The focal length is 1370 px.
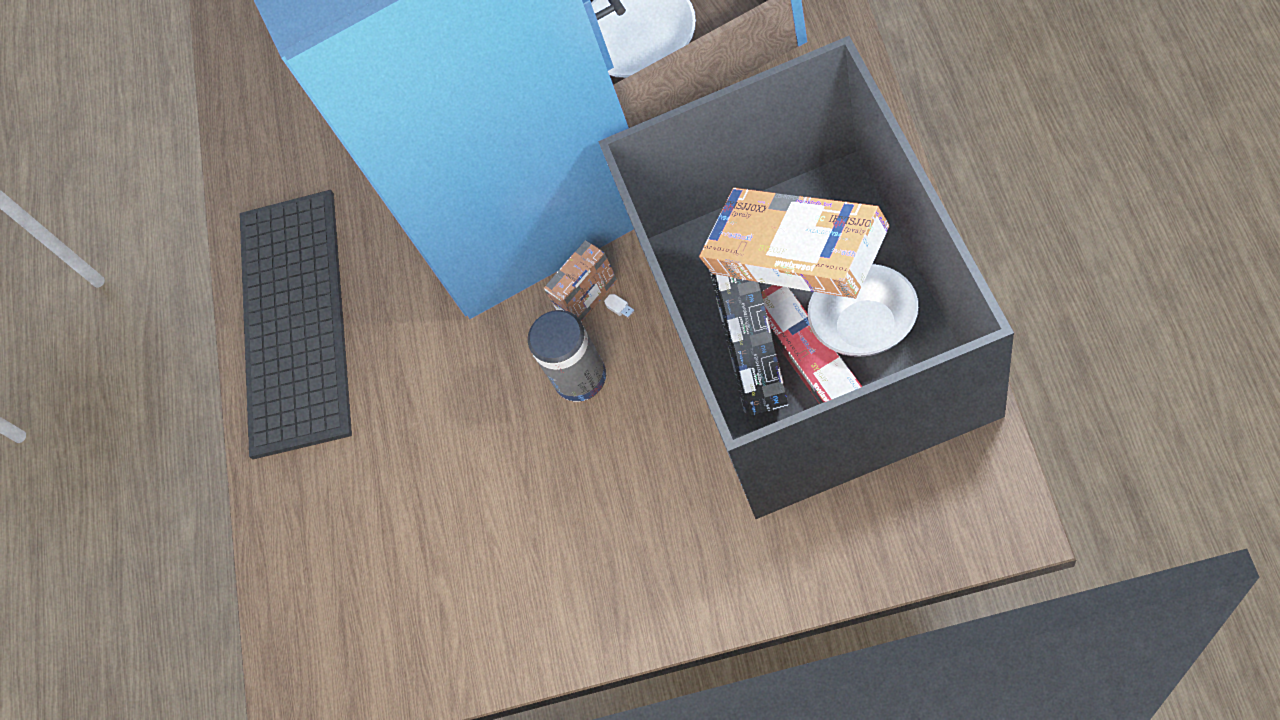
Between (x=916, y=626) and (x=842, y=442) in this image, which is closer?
(x=842, y=442)

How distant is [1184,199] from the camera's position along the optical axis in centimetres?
262.3

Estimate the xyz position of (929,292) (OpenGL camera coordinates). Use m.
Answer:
(0.338, 0.079, -1.606)

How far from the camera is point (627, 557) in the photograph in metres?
1.549

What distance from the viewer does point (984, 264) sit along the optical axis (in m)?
2.650

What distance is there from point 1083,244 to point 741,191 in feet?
4.376

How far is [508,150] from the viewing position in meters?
1.486

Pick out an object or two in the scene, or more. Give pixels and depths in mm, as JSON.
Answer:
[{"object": "bowl", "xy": [866, 315], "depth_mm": 1581}]

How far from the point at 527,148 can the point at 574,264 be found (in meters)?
0.184

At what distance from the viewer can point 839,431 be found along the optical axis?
1.397m

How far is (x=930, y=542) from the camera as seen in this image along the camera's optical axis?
4.881ft

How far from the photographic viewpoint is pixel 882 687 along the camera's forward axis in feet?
3.098

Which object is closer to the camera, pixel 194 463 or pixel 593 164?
pixel 593 164

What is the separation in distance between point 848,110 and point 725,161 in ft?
0.515

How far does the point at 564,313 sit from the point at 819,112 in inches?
15.02

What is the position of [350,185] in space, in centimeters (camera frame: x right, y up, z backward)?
(-38.8, 23.4, -184.1)

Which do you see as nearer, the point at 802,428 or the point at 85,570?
the point at 802,428

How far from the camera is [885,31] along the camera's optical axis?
291.7cm
